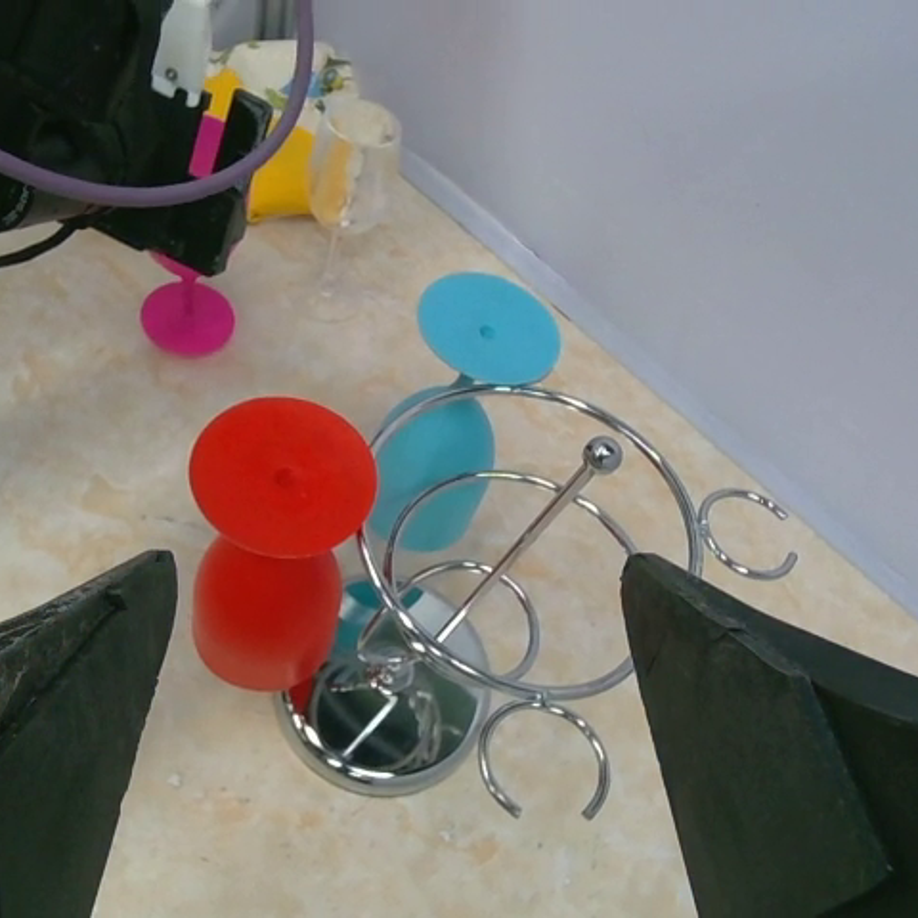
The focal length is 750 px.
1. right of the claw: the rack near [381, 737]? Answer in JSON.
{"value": false}
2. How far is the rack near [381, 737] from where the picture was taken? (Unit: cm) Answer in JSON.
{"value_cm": 47.5}
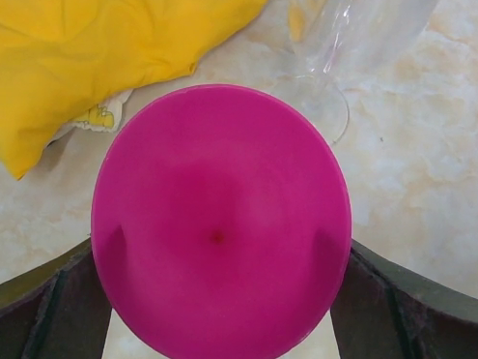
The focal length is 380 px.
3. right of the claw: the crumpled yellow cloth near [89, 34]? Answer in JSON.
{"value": false}
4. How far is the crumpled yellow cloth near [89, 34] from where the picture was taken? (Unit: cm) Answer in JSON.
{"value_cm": 29.2}
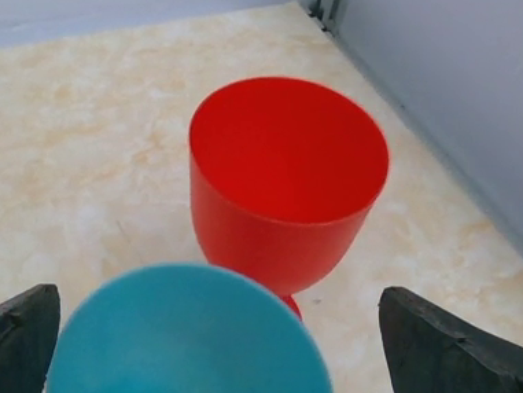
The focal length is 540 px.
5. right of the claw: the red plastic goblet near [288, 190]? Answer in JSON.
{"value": true}
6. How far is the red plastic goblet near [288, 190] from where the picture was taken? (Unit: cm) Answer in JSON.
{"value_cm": 27.7}
